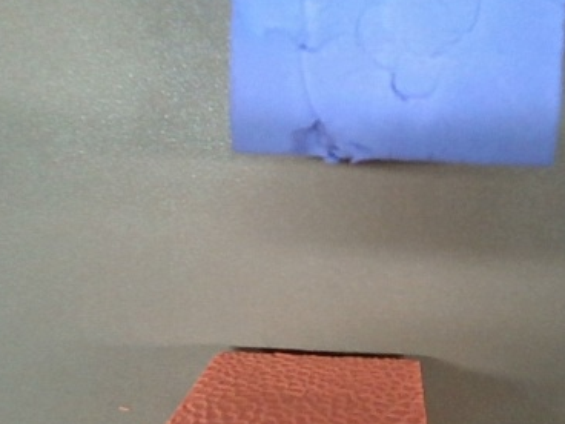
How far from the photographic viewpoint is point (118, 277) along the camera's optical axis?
18.9 centimetres

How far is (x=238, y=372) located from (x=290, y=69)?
0.086m

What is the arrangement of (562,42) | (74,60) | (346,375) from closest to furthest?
(562,42) < (346,375) < (74,60)

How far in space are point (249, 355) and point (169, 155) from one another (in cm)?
6.3

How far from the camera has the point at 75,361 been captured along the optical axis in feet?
0.642

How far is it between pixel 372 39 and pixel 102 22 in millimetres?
99

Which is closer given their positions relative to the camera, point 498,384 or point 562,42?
point 562,42

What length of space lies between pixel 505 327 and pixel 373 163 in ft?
0.204

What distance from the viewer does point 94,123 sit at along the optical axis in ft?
0.606

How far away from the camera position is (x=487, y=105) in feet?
0.360

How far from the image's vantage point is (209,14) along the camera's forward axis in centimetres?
17.5

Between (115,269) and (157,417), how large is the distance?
50 millimetres

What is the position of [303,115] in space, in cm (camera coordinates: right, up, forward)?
(0.4, 1.8, 11.6)

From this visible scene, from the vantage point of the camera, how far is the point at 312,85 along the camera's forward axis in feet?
0.376

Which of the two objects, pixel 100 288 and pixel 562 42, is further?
pixel 100 288

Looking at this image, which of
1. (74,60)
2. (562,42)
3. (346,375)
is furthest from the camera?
(74,60)

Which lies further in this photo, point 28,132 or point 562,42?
point 28,132

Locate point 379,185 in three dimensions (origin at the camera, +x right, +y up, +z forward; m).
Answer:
(0.028, 0.008, 0.171)

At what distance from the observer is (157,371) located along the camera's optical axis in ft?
0.626

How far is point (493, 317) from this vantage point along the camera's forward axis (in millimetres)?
169

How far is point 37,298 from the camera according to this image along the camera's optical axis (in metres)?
0.195

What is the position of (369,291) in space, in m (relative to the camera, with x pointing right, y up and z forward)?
(0.026, -0.024, 0.175)

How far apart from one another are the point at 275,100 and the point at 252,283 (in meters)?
0.079
